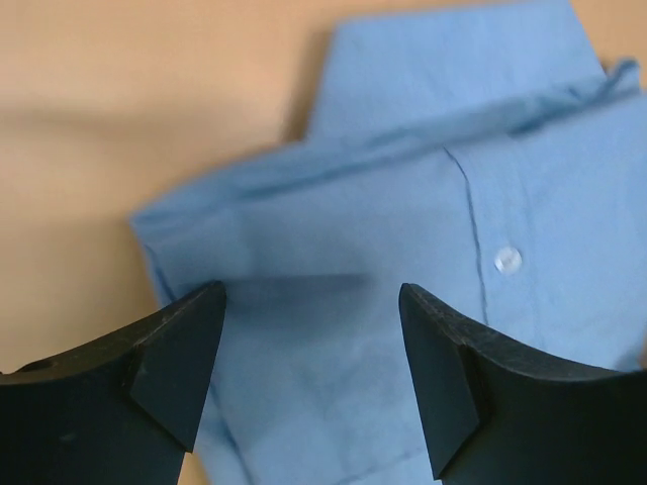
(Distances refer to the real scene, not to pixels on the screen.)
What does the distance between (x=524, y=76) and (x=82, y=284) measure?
0.671 ft

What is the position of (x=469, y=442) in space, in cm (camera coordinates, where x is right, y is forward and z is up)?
(3.0, 8.2, -4.0)

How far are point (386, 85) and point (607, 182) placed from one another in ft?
0.448

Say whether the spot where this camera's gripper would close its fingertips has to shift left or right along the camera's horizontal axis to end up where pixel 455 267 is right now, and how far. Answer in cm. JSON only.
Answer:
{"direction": "right", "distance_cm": 6.3}

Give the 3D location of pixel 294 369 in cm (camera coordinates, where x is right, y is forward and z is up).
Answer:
(-1.3, 16.0, -4.9)

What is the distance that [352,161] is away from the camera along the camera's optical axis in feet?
0.509

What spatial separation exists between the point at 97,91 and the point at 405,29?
0.115 meters

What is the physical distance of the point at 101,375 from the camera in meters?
0.071

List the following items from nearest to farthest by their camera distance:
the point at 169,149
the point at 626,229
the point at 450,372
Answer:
the point at 450,372
the point at 169,149
the point at 626,229

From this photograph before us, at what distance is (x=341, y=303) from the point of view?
160 millimetres

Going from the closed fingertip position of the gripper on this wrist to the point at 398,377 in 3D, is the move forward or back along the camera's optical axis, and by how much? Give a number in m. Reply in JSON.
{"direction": "forward", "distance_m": 0.026}

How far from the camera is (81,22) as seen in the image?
124 millimetres

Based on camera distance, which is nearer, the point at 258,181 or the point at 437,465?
the point at 437,465

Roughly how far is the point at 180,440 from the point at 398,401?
4.04 inches

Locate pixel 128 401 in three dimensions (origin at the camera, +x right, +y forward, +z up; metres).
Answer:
(-0.041, 0.081, -0.032)

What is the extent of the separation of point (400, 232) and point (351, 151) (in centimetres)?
3.9

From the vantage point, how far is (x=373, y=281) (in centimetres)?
16.2

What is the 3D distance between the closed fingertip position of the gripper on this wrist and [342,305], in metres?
0.018

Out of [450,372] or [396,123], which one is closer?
[450,372]

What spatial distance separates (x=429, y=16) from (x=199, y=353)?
15.4 centimetres

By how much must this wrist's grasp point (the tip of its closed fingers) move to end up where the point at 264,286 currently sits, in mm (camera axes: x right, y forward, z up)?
(-18, 1, 2)

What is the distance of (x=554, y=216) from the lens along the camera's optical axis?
19.4 cm

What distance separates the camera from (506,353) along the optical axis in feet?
0.265

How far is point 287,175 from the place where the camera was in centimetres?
14.7

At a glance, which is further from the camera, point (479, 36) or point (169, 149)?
point (479, 36)

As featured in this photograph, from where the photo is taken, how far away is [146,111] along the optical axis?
13.6cm

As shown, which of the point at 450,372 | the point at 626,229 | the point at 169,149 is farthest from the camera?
the point at 626,229
